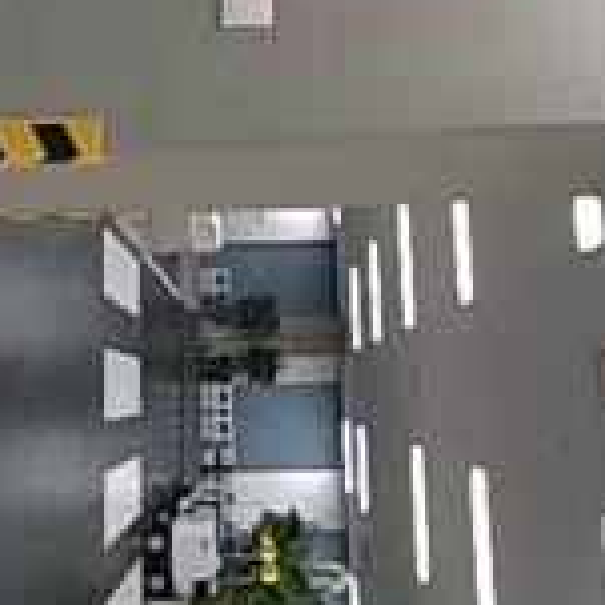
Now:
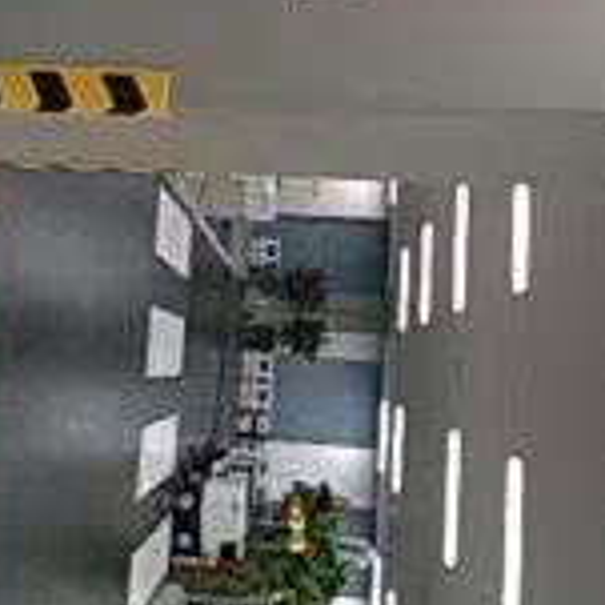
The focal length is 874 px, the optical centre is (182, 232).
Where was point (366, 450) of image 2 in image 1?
[332, 472]
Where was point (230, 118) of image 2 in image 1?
[163, 159]
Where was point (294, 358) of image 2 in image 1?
[253, 386]
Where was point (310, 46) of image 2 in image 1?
[236, 83]
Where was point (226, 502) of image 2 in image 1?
[196, 539]
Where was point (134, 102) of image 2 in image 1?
[67, 150]
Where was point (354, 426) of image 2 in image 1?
[319, 449]
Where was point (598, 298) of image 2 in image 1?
[542, 304]
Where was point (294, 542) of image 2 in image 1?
[267, 573]
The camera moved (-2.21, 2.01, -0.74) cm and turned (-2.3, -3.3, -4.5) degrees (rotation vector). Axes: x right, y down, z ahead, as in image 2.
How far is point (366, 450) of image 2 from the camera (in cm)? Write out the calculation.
Match in image 1: (332, 472)
Lens distortion: small
With the camera's turn undone = (332, 472) rotated by (2.3, 3.3, 4.5) degrees = (364, 450)
Parallax in x = 364 − 366 = -2 px, too small to triangulate
Depth by eye ≈ 1353.8 cm
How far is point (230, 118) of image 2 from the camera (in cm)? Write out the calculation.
Match in image 1: (163, 159)
Lens distortion: small
With the camera's turn undone = (163, 159) rotated by (2.3, 3.3, 4.5) degrees = (221, 124)
Parallax in x = 221 − 230 = -9 px, too small to triangulate
Depth by eye ≈ 219.6 cm
